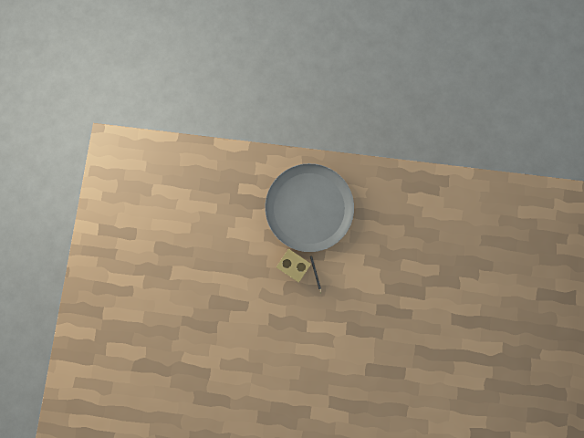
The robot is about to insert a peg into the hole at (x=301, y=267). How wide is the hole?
Approximately 2.4 centimetres.
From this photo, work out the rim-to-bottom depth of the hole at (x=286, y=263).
Approximately 2.2 centimetres.
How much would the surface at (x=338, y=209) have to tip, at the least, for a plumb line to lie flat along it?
Approximately 90 degrees.
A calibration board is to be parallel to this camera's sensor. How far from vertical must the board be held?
Approximately 85 degrees.
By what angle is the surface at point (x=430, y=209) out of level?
Approximately 0 degrees.
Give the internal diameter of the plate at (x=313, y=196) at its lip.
Approximately 24.6 centimetres.
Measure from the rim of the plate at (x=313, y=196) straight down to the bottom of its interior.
Approximately 2.1 centimetres.
